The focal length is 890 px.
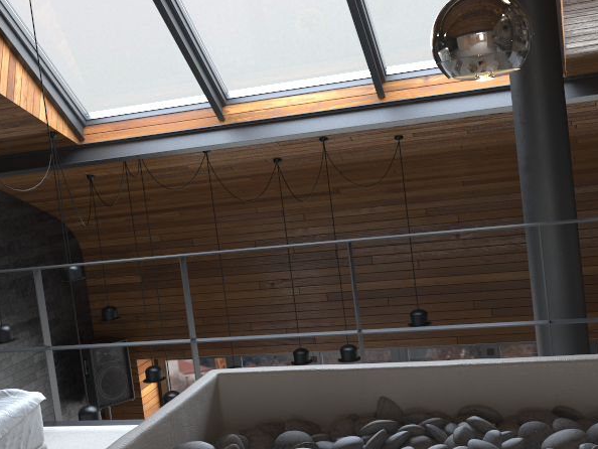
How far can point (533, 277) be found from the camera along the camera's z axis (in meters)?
5.10

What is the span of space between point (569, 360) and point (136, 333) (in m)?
7.53

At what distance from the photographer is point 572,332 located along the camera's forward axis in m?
5.02

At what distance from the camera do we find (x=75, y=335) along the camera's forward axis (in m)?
9.81

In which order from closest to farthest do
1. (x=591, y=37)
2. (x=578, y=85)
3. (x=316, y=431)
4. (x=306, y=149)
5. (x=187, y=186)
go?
(x=316, y=431), (x=591, y=37), (x=578, y=85), (x=306, y=149), (x=187, y=186)

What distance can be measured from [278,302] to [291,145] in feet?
7.96

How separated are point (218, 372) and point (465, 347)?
649 centimetres

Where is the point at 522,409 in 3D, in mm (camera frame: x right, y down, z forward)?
(777, 643, 3170)

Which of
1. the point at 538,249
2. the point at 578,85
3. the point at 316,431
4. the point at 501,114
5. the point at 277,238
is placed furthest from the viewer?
the point at 277,238

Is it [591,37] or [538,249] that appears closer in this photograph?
[538,249]

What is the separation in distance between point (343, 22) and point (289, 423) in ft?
13.0

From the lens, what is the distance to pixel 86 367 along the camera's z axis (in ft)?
31.6

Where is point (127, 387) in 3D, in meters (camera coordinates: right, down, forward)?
(-1.89, 1.79, 9.71)

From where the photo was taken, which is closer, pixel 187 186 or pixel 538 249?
pixel 538 249

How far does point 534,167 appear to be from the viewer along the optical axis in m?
4.97

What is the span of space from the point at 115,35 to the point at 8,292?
10.5ft

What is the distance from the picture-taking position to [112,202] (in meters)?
9.19

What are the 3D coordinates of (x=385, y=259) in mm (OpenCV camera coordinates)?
(874, 355, 9210)

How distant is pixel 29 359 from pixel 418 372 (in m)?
6.55

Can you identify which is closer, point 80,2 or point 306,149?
point 80,2

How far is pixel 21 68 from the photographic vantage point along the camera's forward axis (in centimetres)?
680

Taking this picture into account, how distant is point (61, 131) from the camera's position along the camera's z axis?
730 cm

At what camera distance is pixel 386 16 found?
6.46m
